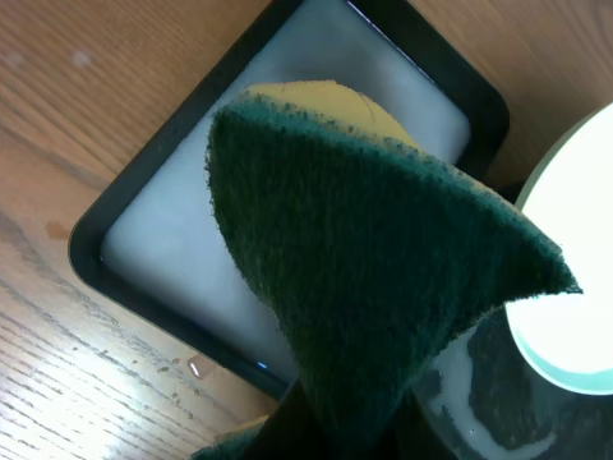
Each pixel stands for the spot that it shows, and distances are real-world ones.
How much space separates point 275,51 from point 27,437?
0.283m

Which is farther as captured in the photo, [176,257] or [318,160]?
[176,257]

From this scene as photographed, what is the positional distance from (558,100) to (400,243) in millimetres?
404

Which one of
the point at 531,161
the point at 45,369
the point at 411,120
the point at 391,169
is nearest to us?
the point at 391,169

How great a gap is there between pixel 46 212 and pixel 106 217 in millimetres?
37

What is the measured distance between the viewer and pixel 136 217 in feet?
0.876

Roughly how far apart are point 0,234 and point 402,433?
26.8 cm

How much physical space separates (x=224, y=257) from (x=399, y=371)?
0.224 m

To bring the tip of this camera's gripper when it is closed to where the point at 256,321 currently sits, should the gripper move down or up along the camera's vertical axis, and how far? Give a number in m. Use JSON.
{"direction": "down", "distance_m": 0.027}

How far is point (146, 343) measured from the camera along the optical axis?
0.268m

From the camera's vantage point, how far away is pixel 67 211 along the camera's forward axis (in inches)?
10.25

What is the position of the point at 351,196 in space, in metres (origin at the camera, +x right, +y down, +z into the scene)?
(0.007, -0.005, 0.066)

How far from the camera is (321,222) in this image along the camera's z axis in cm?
6.7

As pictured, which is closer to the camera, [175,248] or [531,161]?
[175,248]

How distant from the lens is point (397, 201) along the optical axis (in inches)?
2.54

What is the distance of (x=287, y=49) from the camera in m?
0.300

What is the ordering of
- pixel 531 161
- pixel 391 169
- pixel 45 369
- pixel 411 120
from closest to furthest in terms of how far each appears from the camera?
1. pixel 391 169
2. pixel 45 369
3. pixel 411 120
4. pixel 531 161

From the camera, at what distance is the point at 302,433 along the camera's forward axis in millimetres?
61

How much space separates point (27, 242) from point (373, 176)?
0.837 ft

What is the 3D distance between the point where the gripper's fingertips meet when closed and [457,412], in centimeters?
27.7

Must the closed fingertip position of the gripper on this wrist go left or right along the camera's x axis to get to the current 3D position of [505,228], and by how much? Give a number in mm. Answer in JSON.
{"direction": "right", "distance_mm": 23}

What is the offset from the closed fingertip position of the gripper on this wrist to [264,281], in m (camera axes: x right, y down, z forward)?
(-0.016, -0.025, -0.022)

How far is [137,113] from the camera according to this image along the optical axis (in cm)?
27.4

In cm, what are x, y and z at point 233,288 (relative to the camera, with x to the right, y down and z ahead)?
(-4.8, 3.8, 28.1)

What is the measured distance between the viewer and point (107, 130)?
0.268 m

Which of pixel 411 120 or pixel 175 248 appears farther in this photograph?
pixel 411 120

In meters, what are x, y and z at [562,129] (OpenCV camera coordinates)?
(0.246, -0.097, 0.374)
